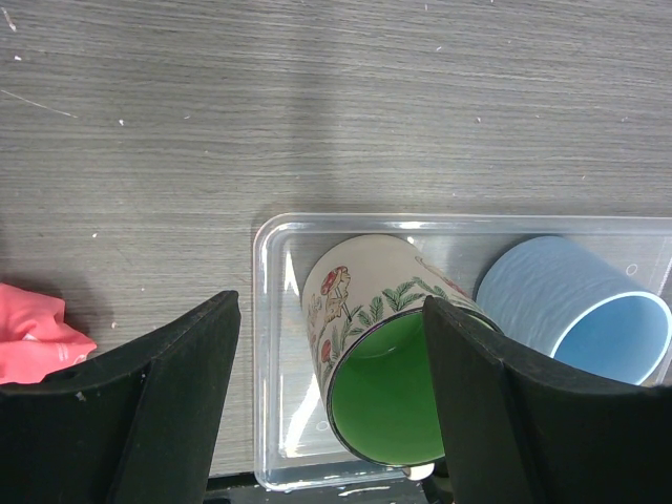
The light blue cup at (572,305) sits 25 centimetres from the camera.
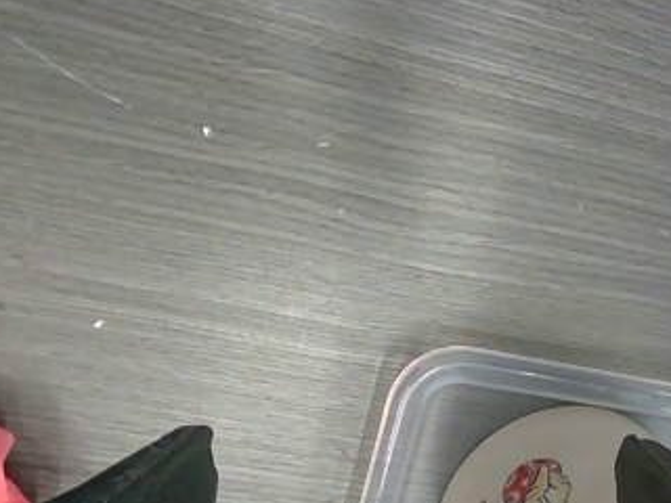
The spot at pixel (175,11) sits 26 centimetres from the camera.
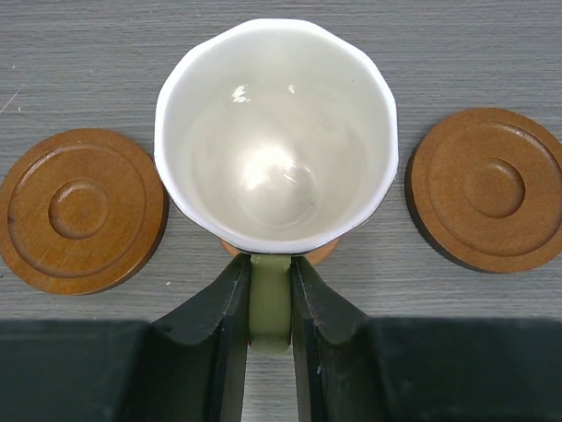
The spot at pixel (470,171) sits 24 centimetres from the camera.
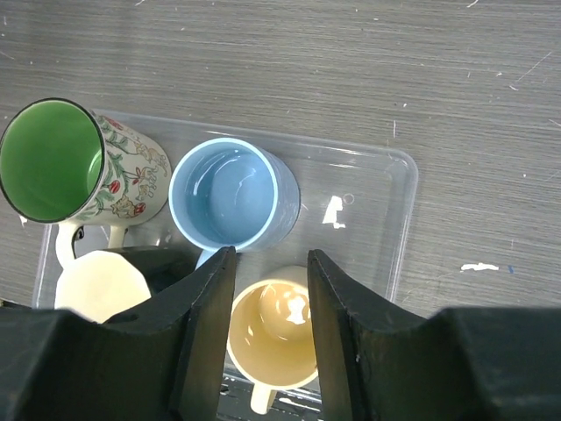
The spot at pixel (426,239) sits 32 centimetres from the camera.
